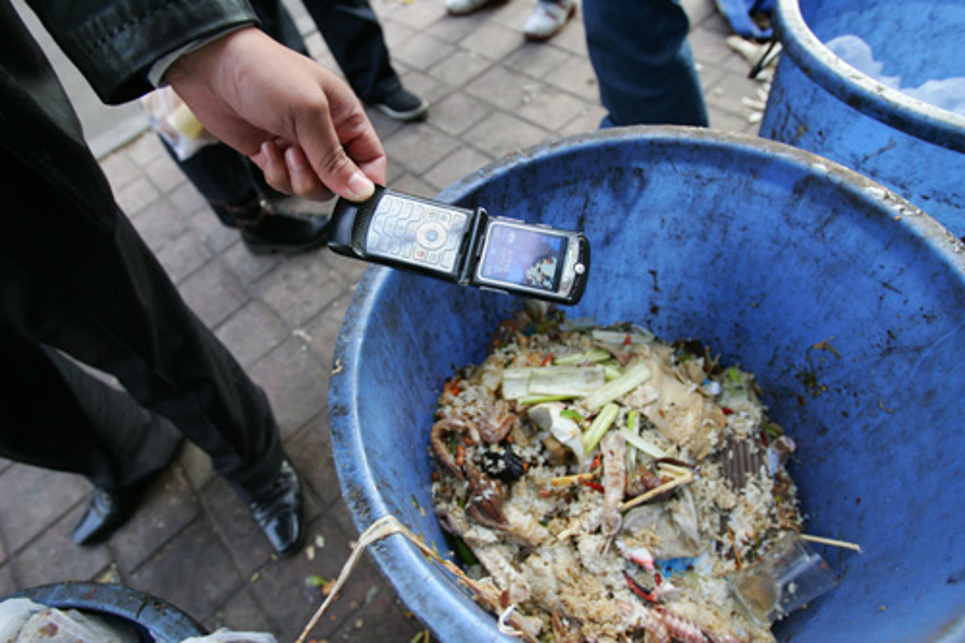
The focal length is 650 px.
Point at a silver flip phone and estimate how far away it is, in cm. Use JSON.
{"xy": [462, 246], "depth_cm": 47.9}
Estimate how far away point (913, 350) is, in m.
0.46
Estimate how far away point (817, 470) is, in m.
0.57
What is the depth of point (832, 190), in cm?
48.2
